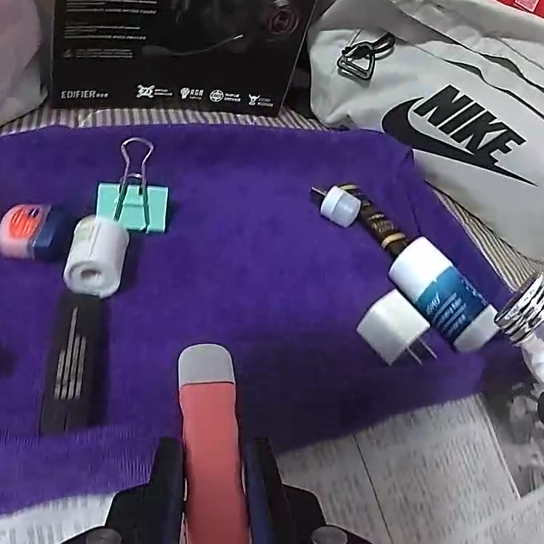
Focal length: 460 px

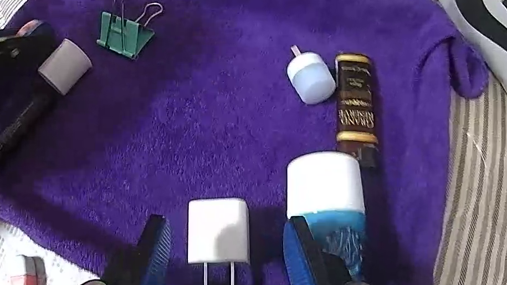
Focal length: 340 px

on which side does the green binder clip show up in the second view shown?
left
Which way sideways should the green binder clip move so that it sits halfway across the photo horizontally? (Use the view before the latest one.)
right
